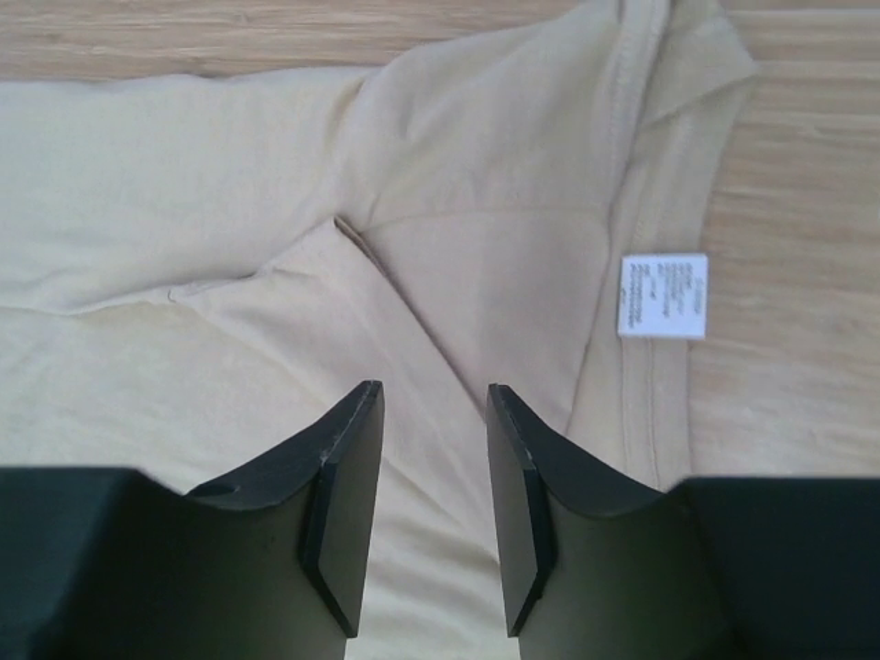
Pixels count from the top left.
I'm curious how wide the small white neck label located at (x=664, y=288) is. Best guess: 3.1 cm.
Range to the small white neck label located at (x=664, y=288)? Looks like 20.4 cm.
